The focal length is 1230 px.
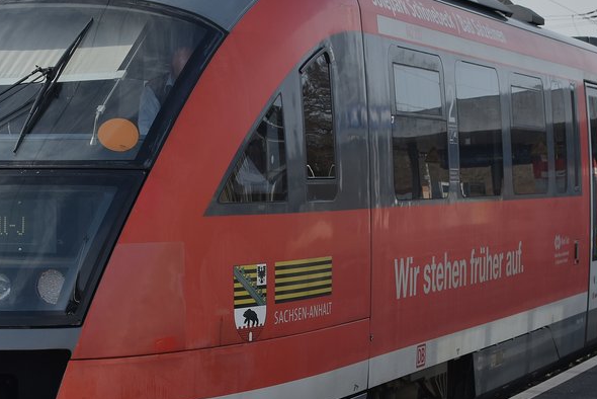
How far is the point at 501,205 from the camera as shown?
966 centimetres

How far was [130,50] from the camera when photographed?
6.14 meters

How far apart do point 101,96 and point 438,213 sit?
3120 mm

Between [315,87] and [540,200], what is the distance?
4255 mm

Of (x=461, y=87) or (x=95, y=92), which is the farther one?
(x=461, y=87)

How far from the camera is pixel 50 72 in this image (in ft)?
20.0

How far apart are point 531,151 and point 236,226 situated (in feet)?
16.0

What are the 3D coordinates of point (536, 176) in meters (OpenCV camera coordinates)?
(2.00, -0.19, 10.51)

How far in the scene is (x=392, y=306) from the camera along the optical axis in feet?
25.0

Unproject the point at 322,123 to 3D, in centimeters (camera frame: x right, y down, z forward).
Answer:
(13, -43, 687)

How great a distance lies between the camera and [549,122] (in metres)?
10.9

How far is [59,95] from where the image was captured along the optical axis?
19.8 ft

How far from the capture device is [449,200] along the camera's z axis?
339 inches

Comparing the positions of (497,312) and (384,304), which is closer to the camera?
(384,304)

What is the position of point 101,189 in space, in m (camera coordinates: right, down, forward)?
(-0.92, -0.05, 5.67)

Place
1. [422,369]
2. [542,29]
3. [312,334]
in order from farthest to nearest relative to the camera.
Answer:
[542,29] → [422,369] → [312,334]

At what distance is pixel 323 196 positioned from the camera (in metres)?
6.82

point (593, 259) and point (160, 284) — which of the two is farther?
point (593, 259)

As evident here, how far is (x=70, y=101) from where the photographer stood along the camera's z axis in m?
6.02

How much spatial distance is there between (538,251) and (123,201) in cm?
570

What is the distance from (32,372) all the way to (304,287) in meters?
1.63

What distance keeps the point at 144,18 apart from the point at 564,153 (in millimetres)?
5939

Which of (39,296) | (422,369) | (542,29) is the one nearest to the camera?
(39,296)
